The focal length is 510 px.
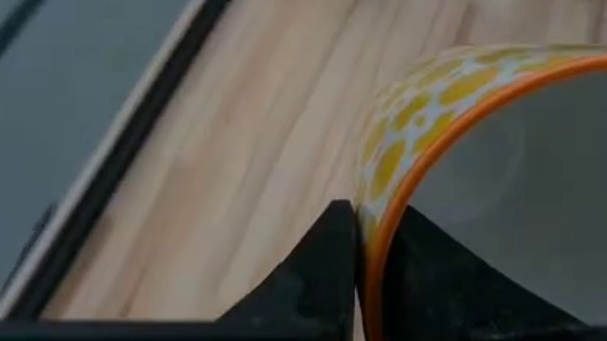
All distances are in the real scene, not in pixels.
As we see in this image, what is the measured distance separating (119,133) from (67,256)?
0.121 meters

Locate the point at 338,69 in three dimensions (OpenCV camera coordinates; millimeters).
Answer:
(37, -107, 526)

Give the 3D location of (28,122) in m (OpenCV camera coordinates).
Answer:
(-0.802, -0.143, 1.503)

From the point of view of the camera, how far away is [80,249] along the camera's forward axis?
47.5 centimetres

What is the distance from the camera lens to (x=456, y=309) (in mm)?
63

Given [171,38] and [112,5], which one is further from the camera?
[112,5]

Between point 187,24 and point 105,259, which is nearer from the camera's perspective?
point 105,259

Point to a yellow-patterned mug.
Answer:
[575, 215]

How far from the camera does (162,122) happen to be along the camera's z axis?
0.517 m

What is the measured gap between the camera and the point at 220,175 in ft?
1.617

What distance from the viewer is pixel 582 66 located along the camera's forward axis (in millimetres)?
81

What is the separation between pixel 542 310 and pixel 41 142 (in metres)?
1.620

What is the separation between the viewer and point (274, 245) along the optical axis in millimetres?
466

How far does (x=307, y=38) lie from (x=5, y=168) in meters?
1.248

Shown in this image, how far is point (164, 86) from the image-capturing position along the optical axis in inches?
20.39

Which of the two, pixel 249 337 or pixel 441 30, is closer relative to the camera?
pixel 249 337

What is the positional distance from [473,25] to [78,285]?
472 millimetres

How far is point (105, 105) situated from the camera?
4.951ft
